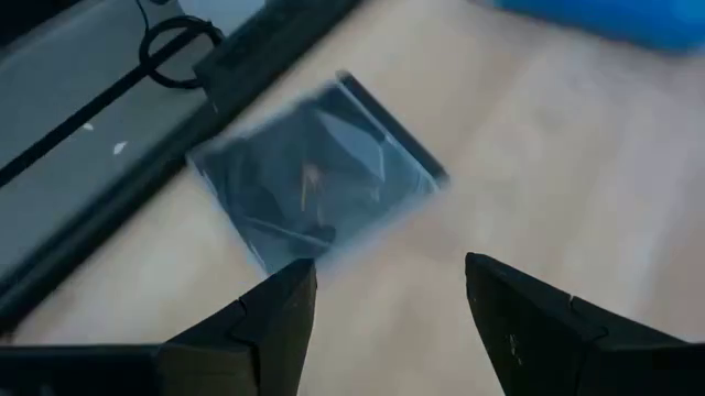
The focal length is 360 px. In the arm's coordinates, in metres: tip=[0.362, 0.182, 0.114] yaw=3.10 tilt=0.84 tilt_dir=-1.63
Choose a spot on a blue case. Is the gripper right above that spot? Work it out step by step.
Blue case: pixel (659, 23)
Going straight down, the gripper lands at: (369, 325)
Gap right in the image: about 0.250 m
Gap up in the image: about 0.241 m
Image right, in the arm's axes = (cos(yaw), sin(yaw)) = (cos(3.10), sin(3.10)) = (-0.999, 0.042)
Image up, in the arm's axes = (-sin(yaw), cos(yaw)) = (-0.042, -0.999)
Move = gap right * image right + gap up * image up = 0.250 * (-0.999, 0.042) + 0.241 * (-0.042, -0.999) = (-0.260, -0.230) m
Target = tip + move = (0.362, 0.182) + (-0.260, -0.230) = (0.102, -0.048) m
Length of the move = sqrt((-0.260)^2 + (-0.230)^2) = 0.347 m
Lined up (within 0.02 m)? 0.347 >= 0.02, so no
